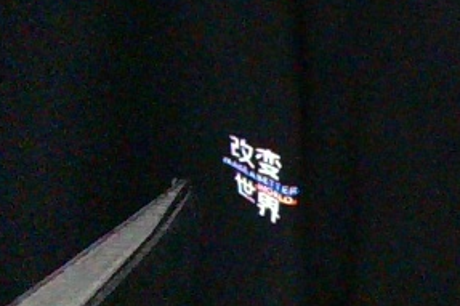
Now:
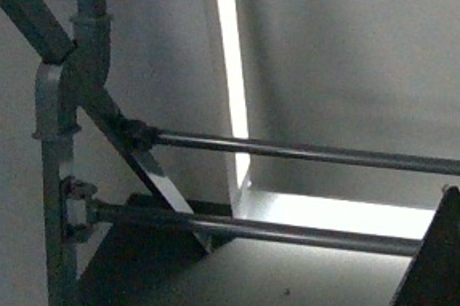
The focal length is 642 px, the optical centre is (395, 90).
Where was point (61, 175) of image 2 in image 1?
hidden
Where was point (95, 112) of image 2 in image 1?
hidden
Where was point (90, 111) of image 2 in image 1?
hidden
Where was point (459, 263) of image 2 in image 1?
on the gripper
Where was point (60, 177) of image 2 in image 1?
hidden
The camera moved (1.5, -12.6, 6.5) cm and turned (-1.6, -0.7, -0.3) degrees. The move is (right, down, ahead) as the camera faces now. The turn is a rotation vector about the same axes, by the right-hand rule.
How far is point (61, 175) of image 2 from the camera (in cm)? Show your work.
Same point in image 1: hidden, so can't triangulate
Depth ≈ 86.7 cm
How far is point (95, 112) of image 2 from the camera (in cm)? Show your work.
Same point in image 1: hidden, so can't triangulate
Depth ≈ 95.0 cm
